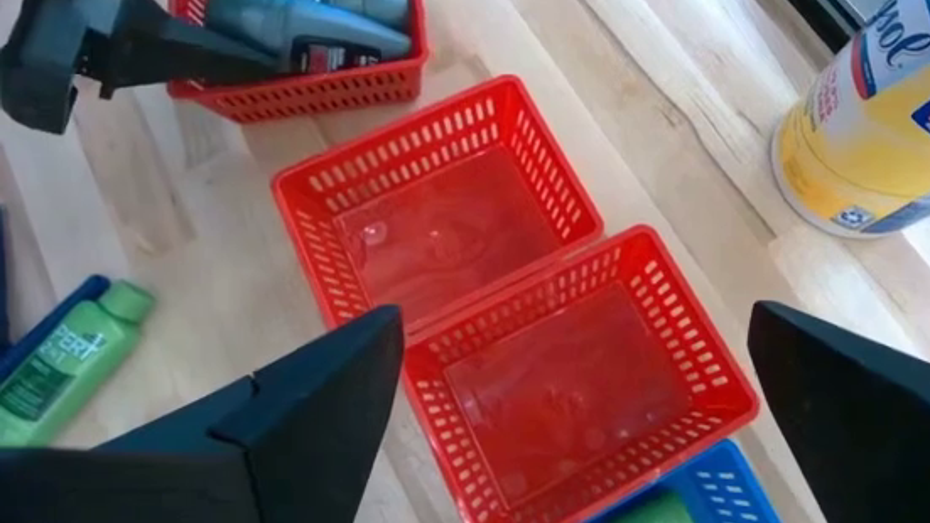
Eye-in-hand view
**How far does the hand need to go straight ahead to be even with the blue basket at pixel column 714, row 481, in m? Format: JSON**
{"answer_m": 0.131}

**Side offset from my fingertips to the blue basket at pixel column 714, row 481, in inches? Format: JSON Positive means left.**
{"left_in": -3.3}

